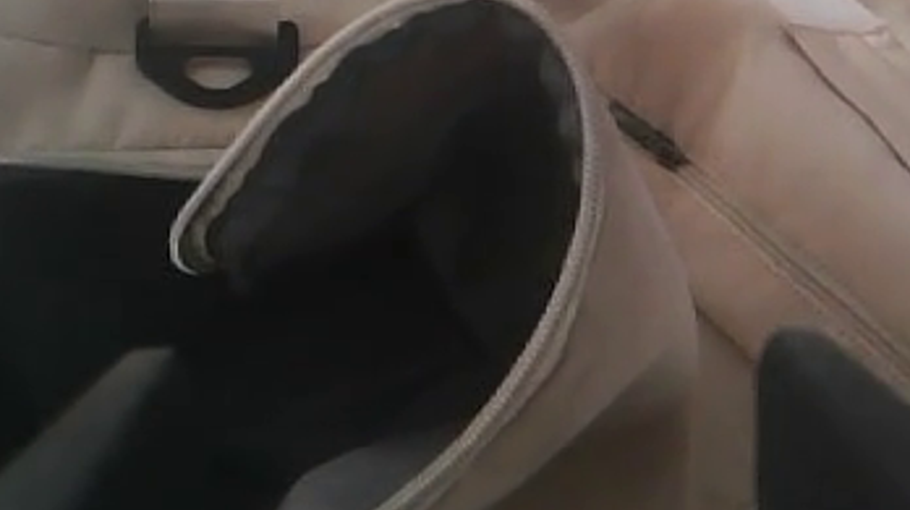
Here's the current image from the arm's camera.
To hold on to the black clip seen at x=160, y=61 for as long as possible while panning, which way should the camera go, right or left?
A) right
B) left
B)
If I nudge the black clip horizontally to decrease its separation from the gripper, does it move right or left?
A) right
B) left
A)
